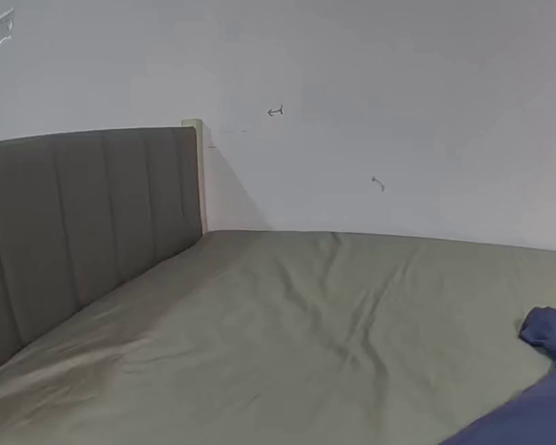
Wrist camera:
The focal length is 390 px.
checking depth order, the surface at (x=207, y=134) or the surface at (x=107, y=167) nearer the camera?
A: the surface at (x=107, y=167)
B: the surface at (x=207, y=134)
A: the surface at (x=107, y=167)
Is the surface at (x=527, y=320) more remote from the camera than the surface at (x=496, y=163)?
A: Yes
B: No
B: No
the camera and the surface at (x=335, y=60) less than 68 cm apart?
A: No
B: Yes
A: No
